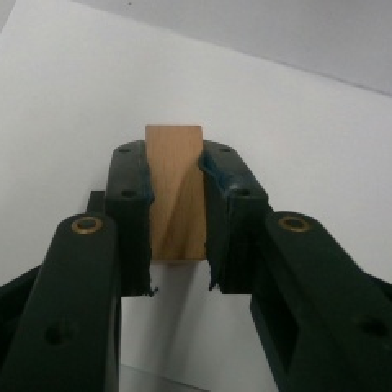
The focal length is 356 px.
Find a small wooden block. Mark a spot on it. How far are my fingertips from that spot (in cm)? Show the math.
Where the fingertips would meet: pixel (169, 180), depth ≈ 10.8 cm
Small wooden block: pixel (177, 191), depth ≈ 9.7 cm
Forward = object depth − fingertip depth = 9.7 − 10.8 = -1.1 cm
Right of the fingertips ≈ 0.2 cm
Down from the fingertips ≈ 0.3 cm
Straight-line distance = √(forward² + right² + down²) = √((-1.1)² + 0.2² + 0.3²) = 1.2 cm
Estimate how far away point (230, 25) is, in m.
0.129
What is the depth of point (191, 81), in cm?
12.3
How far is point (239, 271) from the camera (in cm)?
8.4
